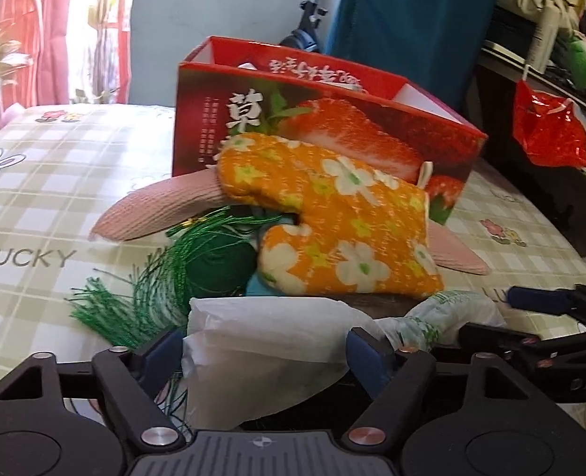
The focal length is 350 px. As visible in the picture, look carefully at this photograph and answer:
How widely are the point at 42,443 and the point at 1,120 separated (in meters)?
0.564

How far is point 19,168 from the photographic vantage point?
0.302 metres

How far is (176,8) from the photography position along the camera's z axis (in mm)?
1575

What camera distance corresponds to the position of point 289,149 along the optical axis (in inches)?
10.79

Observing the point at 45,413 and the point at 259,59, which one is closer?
the point at 45,413

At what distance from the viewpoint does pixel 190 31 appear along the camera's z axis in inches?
66.63

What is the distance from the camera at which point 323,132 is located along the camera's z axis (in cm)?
30.3

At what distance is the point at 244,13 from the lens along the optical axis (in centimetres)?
173.4

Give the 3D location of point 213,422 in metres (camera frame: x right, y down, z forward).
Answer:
(-0.031, 0.074, 0.125)

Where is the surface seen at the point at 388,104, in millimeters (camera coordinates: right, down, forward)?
(86, -118, 290)

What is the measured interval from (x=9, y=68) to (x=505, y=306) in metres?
0.731

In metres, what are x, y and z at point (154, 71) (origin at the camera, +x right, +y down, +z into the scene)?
(-0.776, -0.970, 1.760)

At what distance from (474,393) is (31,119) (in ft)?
1.939

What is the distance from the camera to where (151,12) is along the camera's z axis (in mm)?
1532

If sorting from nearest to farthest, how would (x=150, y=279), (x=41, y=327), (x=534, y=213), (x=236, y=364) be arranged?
(x=236, y=364) → (x=41, y=327) → (x=150, y=279) → (x=534, y=213)

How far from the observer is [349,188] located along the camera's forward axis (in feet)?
0.885

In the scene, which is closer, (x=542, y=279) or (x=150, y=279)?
(x=150, y=279)

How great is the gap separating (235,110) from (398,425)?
0.897 feet

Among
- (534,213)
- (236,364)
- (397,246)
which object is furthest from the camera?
(534,213)

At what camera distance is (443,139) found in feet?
1.031

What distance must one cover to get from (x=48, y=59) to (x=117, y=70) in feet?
1.217

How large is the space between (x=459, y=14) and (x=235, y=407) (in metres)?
0.659

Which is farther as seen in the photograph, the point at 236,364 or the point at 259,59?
the point at 259,59
